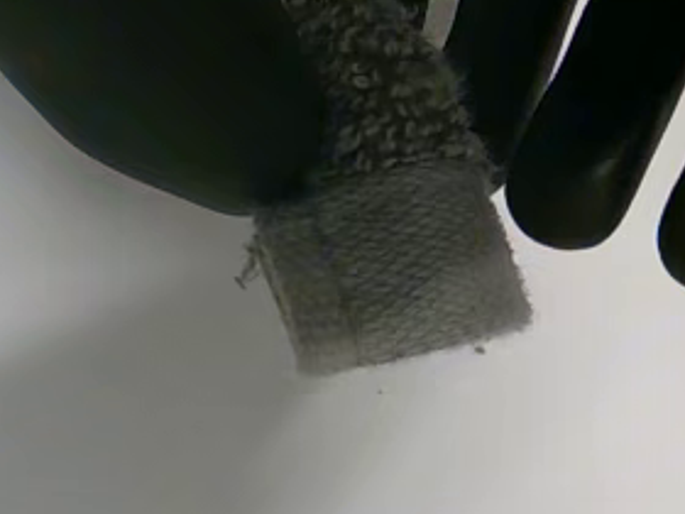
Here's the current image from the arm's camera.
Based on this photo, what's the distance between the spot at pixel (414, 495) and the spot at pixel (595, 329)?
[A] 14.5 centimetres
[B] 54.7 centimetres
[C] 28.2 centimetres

A

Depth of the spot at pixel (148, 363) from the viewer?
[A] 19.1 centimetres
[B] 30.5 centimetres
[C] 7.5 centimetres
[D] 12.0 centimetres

B

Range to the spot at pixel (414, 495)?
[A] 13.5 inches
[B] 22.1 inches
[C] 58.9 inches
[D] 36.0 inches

A

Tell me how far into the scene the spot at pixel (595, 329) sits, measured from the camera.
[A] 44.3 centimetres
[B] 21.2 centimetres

A

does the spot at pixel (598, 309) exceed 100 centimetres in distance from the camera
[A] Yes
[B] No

B

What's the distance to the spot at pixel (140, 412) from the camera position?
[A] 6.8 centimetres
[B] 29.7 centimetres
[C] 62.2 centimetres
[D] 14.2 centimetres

B

